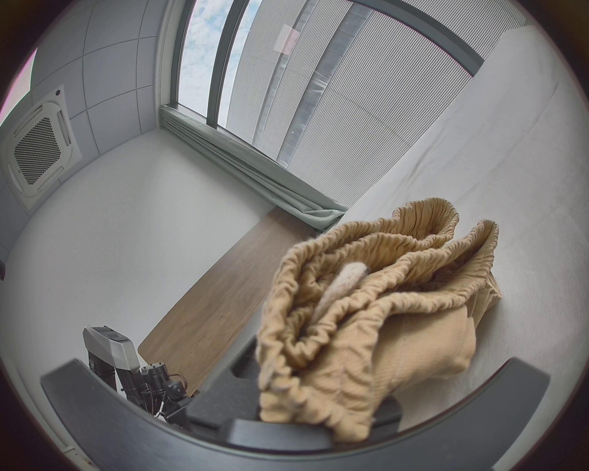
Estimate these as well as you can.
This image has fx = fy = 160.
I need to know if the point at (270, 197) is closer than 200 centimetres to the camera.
yes
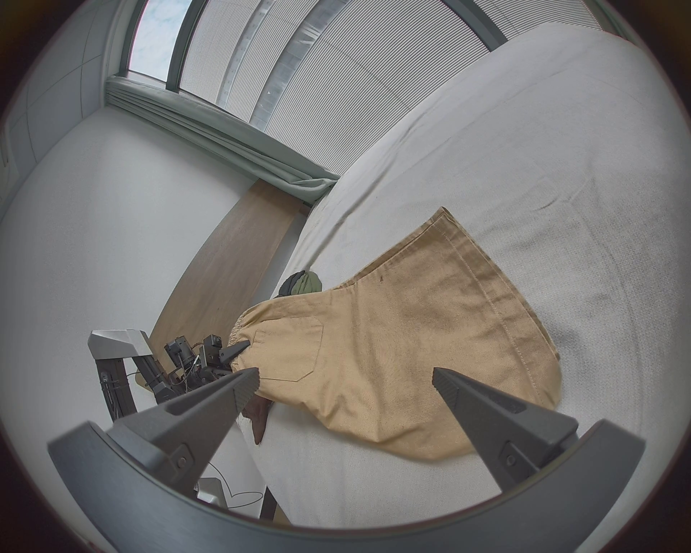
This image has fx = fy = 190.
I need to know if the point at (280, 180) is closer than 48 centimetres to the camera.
no
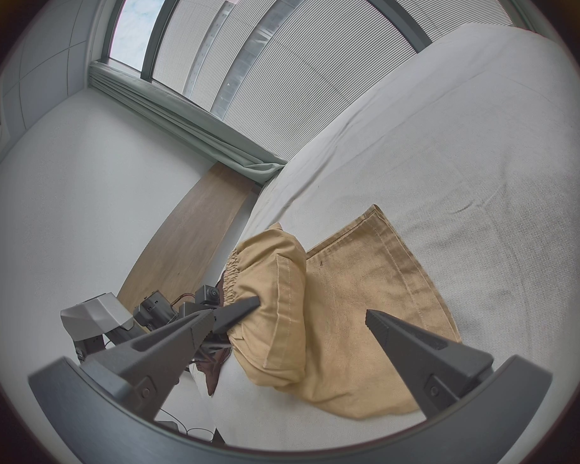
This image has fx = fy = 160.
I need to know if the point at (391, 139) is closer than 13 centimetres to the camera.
no
